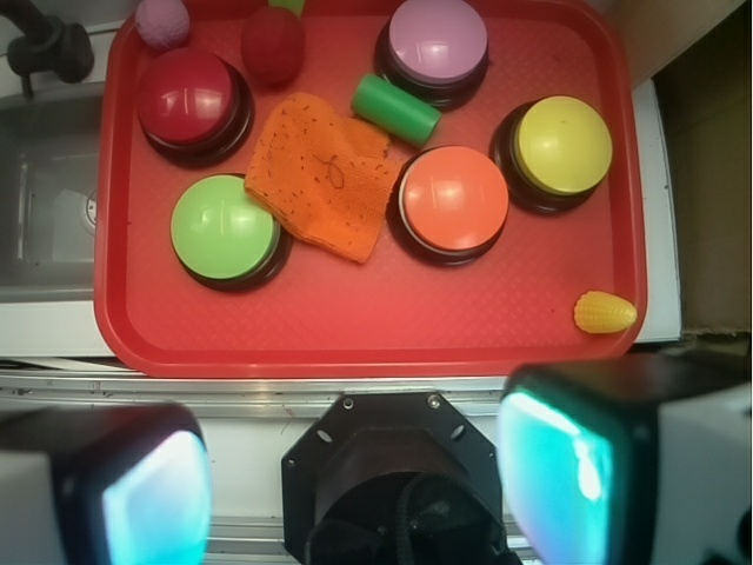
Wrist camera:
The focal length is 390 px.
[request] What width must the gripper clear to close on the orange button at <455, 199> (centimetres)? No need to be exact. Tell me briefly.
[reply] The span of the orange button at <455, 199> from edge to edge is 7 centimetres.
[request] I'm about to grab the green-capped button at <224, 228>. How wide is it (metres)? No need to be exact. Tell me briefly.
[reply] The physical width of the green-capped button at <224, 228> comes out to 0.06 metres.
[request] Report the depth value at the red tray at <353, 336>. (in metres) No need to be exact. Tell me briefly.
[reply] The distance between the lens and the red tray at <353, 336> is 0.29 metres.
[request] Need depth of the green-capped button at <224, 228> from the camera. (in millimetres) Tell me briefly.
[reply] The distance from the camera to the green-capped button at <224, 228> is 252 millimetres.
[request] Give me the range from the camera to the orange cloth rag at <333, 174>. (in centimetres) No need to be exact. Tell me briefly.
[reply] The orange cloth rag at <333, 174> is at a depth of 26 centimetres.
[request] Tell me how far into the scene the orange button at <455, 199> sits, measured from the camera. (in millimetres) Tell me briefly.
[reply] The range from the camera to the orange button at <455, 199> is 256 millimetres.
